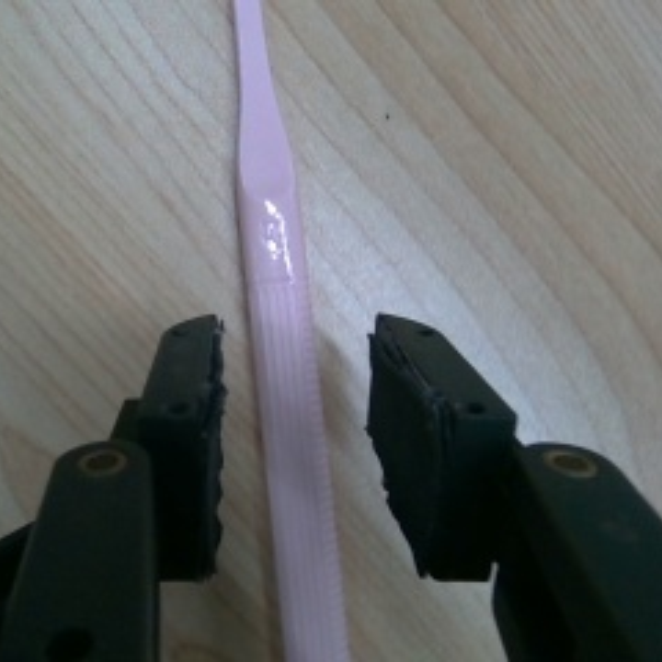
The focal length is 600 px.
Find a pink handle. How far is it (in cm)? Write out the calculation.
Pixel: (282, 277)
Endpoints: (252, 335), (312, 328)
Size in the image = √((312 − 252)² + (335 − 328)²) = 60 px
Physical size ≈ 1.3 cm
Depth = focal length × physical size / size in the image = 600 × 1.3 / 60 = 13.0 cm
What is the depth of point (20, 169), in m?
0.13
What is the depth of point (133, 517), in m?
0.06
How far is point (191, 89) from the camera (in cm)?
13.1
